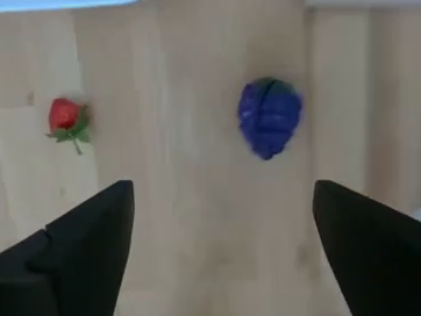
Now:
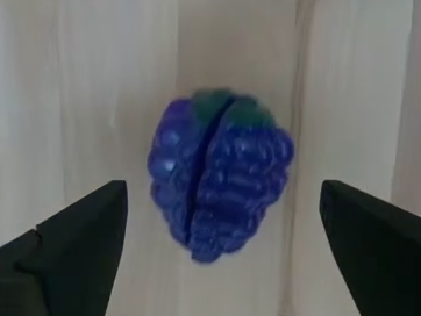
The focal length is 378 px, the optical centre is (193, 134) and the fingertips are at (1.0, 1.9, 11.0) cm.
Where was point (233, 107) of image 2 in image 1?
[274, 85]
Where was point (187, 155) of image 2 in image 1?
[254, 108]
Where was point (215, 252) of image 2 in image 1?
[270, 153]
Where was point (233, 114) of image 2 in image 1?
[273, 88]
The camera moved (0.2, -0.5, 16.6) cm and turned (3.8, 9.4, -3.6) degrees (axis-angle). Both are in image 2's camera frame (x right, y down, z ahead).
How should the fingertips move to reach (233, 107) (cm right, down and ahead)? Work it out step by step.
Match in image 1: (274, 85)
Lens distortion: small, but the shift is too small to rely on once the turn is undone
Estimated depth: about 12.5 cm
Right of the camera = (x - centre x) * depth / focal length = (233 - 193) * 12.5 / 378 = 1.3 cm
Down from the camera = (y - centre y) * depth / focal length = (107 - 134) * 12.5 / 378 = -0.9 cm
From the fingertips = (right, down, depth) - fingertips = (1.3, -0.9, 12.5) - (1.0, 1.9, 11.0) = (0.3, -2.8, 1.5) cm
Between the fingers? no
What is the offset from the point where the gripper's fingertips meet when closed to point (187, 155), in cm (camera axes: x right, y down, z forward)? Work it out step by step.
Match in image 1: (254, 108)
Lens distortion: small, but the shift is too small to rely on once the turn is undone
Estimated depth: about 11.7 cm
Right of the camera = (x - centre x) * depth / focal length = (187 - 193) * 11.7 / 378 = -0.2 cm
Down from the camera = (y - centre y) * depth / focal length = (155 - 134) * 11.7 / 378 = 0.7 cm
From the fingertips = (right, down, depth) - fingertips = (-0.2, 0.7, 11.7) - (1.0, 1.9, 11.0) = (-1.2, -1.2, 0.7) cm
Between the fingers? maybe
